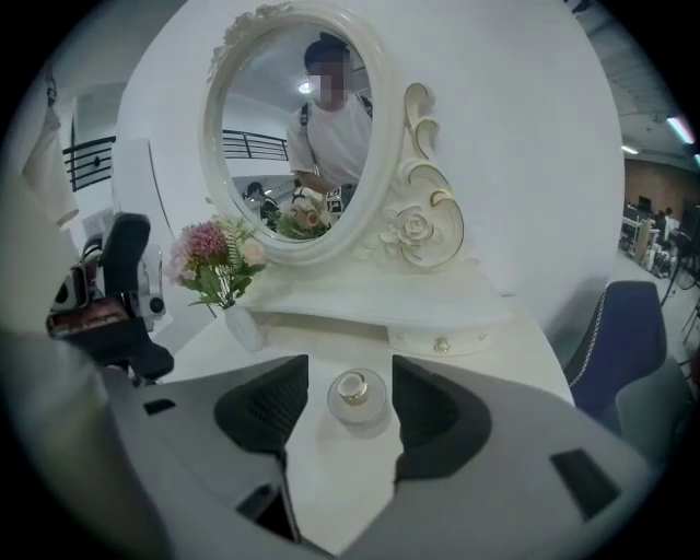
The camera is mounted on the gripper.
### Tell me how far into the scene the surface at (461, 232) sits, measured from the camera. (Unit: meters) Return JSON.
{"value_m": 0.234}

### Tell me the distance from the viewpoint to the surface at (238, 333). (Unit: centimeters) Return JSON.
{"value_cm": 31.9}

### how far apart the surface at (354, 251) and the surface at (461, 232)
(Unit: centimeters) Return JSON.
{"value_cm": 19.3}

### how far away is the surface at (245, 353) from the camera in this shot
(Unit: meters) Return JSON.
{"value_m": 0.346}

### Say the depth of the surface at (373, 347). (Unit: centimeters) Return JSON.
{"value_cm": 28.7}

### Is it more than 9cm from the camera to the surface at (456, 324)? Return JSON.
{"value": true}

